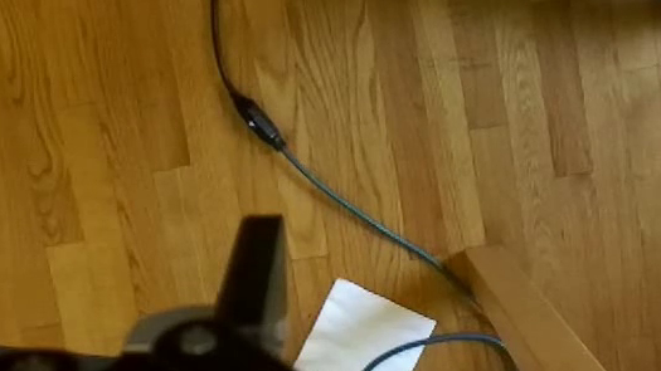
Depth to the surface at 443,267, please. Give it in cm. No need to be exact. 137 cm.
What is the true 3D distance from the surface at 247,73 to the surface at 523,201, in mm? 452 mm.
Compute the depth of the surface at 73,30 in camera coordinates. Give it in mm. 1296 mm.
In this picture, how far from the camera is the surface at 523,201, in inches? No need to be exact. 54 in.
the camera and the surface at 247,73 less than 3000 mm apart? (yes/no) Yes.
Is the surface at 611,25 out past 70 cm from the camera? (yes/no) Yes.
